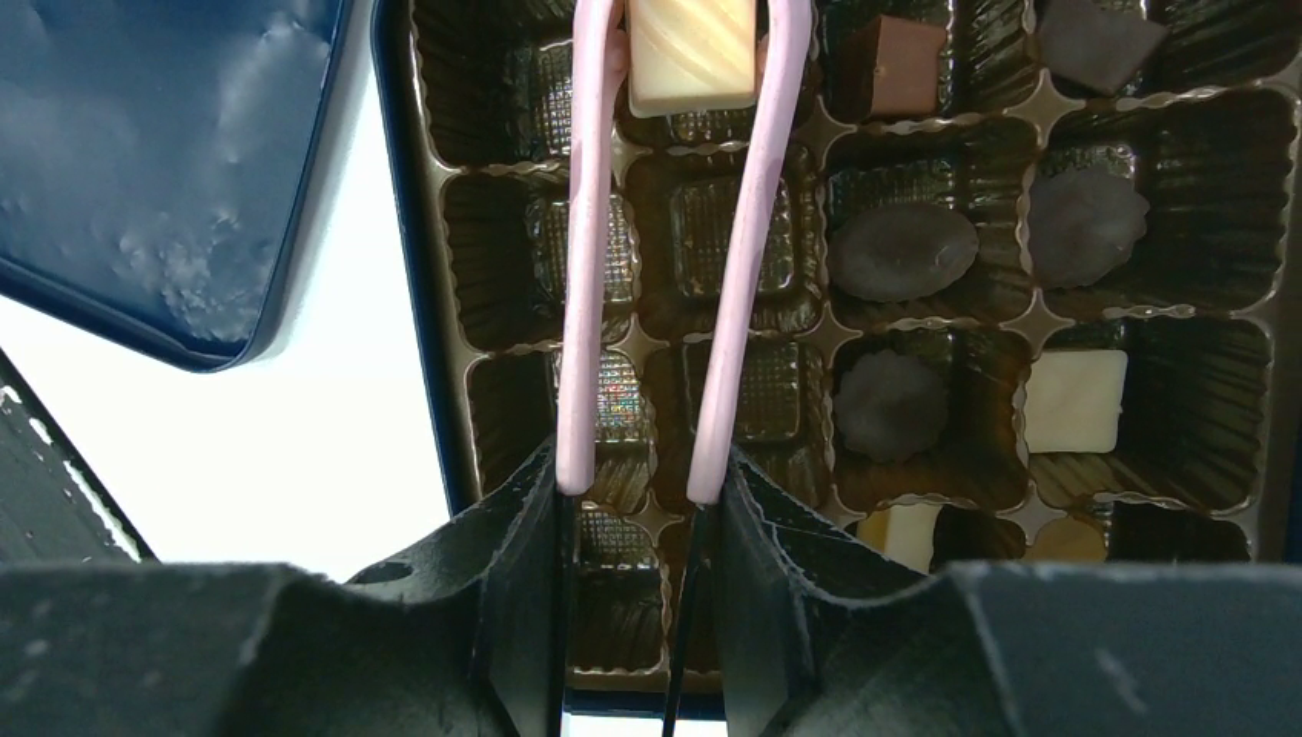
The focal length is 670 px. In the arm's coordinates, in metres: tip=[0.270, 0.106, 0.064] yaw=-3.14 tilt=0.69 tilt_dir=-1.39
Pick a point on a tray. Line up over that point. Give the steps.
Tray: pixel (1178, 498)
Going straight down, the gripper lands at: (647, 431)
Offset right in the image: about 0.119 m
Offset up in the image: about -0.009 m
Image right, in the arm's axes = (cos(yaw), sin(yaw)) = (cos(-3.14), sin(-3.14)) = (-1.000, -0.002)
Image up, in the arm's axes = (-sin(yaw), cos(yaw)) = (0.002, -1.000)
Move = offset right * image right + offset up * image up = 0.119 * (-1.000, -0.002) + (-0.009) * (0.002, -1.000) = (-0.119, 0.009) m
Goal = tip + move = (0.270, 0.106) + (-0.119, 0.009) = (0.151, 0.115) m
Distance to move = sqrt((-0.119)^2 + 0.009^2) = 0.119 m
Already lined up (within 0.02 m)? 0.119 >= 0.02, so no
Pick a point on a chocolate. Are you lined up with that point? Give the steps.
Chocolate: pixel (902, 252)
Going straight down, the gripper lands at: (647, 431)
Offset right in the image: about 0.059 m
Offset up in the image: about 0.043 m
Image right, in the arm's axes = (cos(yaw), sin(yaw)) = (cos(-3.14), sin(-3.14)) = (-1.000, -0.002)
Image up, in the arm's axes = (-sin(yaw), cos(yaw)) = (0.002, -1.000)
Move = offset right * image right + offset up * image up = 0.059 * (-1.000, -0.002) + 0.043 * (0.002, -1.000) = (-0.059, -0.043) m
Goal = tip + move = (0.270, 0.106) + (-0.059, -0.043) = (0.211, 0.063) m
Distance to move = sqrt((-0.059)^2 + (-0.043)^2) = 0.073 m
Lined up (within 0.02 m)? 0.073 >= 0.02, so no
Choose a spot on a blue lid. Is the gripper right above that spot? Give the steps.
Blue lid: pixel (165, 91)
Going straight down, the gripper lands at: (647, 431)
Offset right in the image: about -0.162 m
Offset up in the image: about 0.091 m
Image right, in the arm's axes = (cos(yaw), sin(yaw)) = (cos(-3.14), sin(-3.14)) = (-1.000, -0.002)
Image up, in the arm's axes = (-sin(yaw), cos(yaw)) = (0.002, -1.000)
Move = offset right * image right + offset up * image up = -0.162 * (-1.000, -0.002) + 0.091 * (0.002, -1.000) = (0.162, -0.091) m
Goal = tip + move = (0.270, 0.106) + (0.162, -0.091) = (0.432, 0.015) m
Distance to move = sqrt(0.162^2 + (-0.091)^2) = 0.186 m
Lined up (within 0.02 m)? 0.186 >= 0.02, so no
